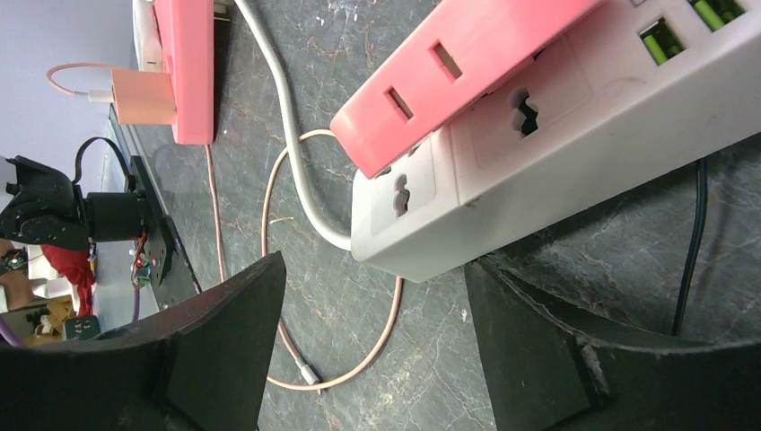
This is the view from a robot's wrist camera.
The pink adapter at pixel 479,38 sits 80 mm from the camera.
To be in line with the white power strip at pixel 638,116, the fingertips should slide 59 mm to the right.
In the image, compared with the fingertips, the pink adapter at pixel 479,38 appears higher.
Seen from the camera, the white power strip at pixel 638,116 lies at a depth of 84 mm.
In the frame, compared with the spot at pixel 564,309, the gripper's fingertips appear higher.
